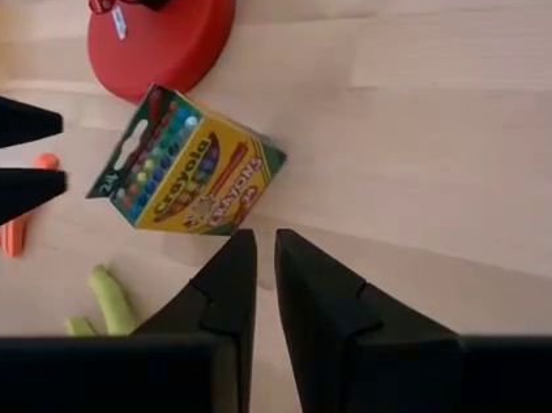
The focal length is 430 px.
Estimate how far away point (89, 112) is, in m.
0.41
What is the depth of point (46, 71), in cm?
46.3
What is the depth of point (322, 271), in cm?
7.9
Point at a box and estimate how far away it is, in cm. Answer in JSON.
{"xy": [185, 177], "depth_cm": 22.8}
